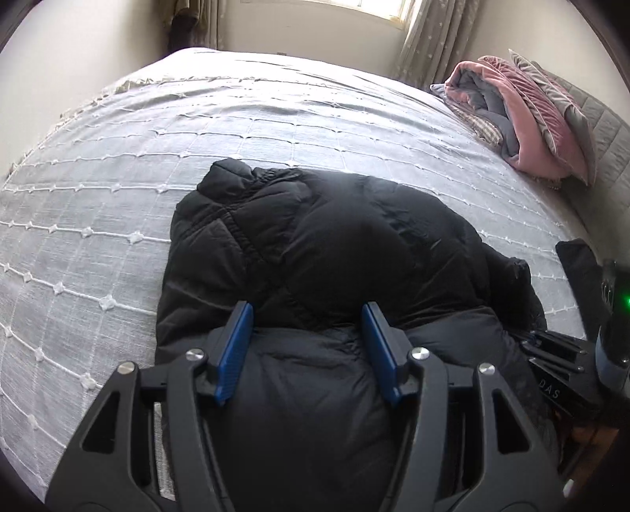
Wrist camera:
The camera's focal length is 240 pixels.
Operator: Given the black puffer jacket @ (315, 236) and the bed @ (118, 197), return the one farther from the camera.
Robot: bed
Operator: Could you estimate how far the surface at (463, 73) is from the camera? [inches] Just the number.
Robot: 26.2
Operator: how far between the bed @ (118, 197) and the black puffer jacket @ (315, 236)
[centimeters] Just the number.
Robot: 25.0
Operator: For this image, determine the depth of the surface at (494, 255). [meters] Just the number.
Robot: 0.156
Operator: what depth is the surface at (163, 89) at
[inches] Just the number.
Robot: 17.8
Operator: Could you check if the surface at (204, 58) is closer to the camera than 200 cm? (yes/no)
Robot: Yes.
